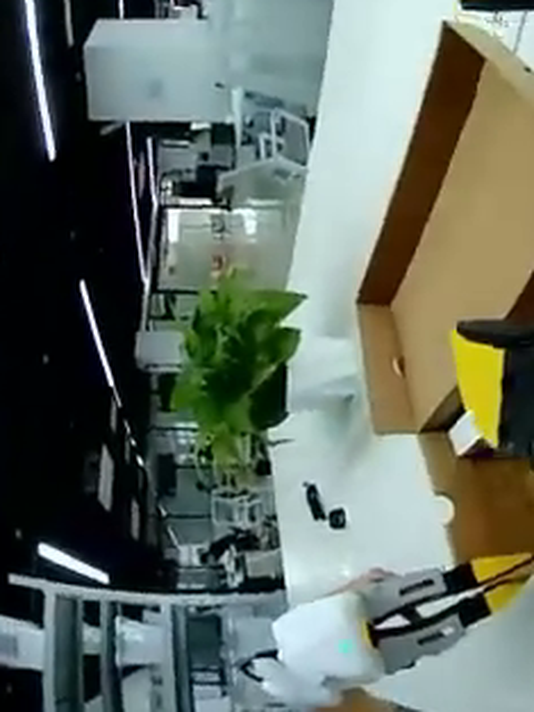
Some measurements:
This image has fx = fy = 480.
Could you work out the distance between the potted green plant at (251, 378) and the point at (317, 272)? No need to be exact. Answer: Approx. 41 centimeters.
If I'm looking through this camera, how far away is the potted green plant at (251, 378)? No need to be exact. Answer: Approx. 81 centimeters.
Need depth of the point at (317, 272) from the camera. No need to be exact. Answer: Approx. 111 centimeters.
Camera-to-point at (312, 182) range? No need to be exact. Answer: Approx. 110 centimeters.
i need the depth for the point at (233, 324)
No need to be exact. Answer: Approx. 81 centimeters.
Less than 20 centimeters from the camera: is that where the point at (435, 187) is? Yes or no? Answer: No.
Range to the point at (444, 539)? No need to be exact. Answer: Approx. 55 centimeters.
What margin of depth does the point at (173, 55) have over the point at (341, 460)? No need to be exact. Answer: Approx. 315 centimeters.
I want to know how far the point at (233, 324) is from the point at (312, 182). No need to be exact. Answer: Approx. 49 centimeters.
